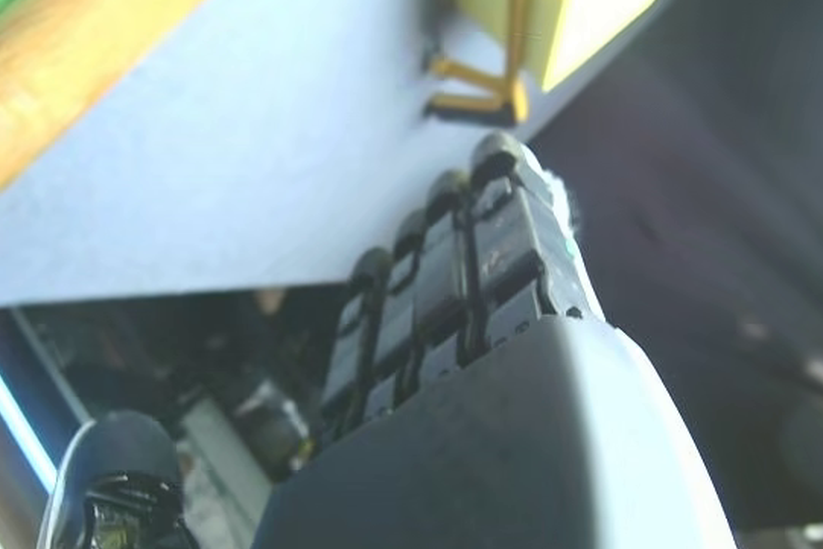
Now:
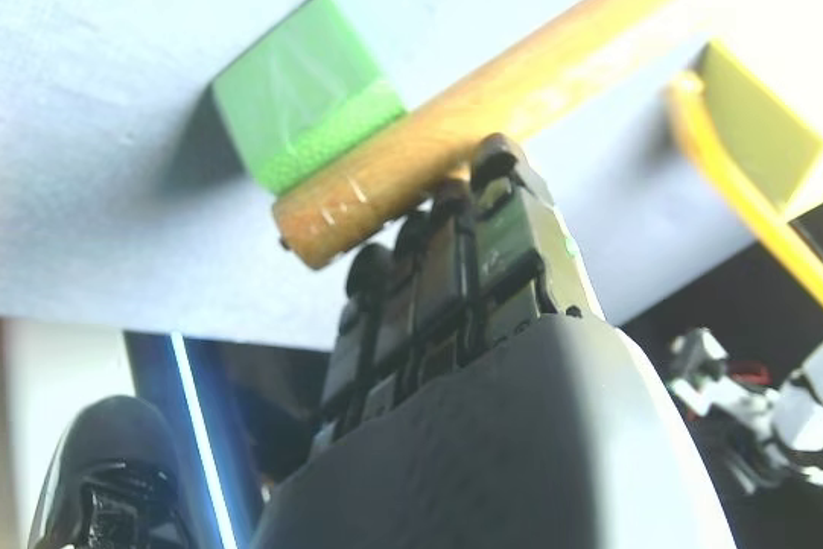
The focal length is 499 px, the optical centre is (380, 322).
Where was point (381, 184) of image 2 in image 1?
[29, 68]
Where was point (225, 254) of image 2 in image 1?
out of view
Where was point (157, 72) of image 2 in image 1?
out of view
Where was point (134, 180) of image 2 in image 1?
out of view
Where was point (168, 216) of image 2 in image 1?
out of view
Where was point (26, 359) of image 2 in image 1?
out of view
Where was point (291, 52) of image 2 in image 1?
out of view
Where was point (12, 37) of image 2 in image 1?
out of view
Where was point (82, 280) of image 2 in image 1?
out of view
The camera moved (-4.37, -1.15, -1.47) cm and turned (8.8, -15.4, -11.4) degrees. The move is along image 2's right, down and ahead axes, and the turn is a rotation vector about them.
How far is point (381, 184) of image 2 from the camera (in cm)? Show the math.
In image 1: (29, 68)
Lens distortion: small
With the camera's turn undone = (29, 68) rotated by (-8.8, 15.4, 11.4) degrees = (253, 141)
Shift in x = 253 - 381 = -128 px
Pixels from centre = 253 - 380 = -127 px
Depth = (focal length × move right - pixels from centre × move ahead) / shift = (499 × (-4.37) - (-127) × (-1.47)) / (-128) = (-2180.63 - 186.69) / (-128) = -2367.32 / (-128) = 18.5 cm
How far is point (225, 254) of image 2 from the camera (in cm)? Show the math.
In image 1: out of view, so can't triangulate
Estimated depth ≈ 32.5 cm
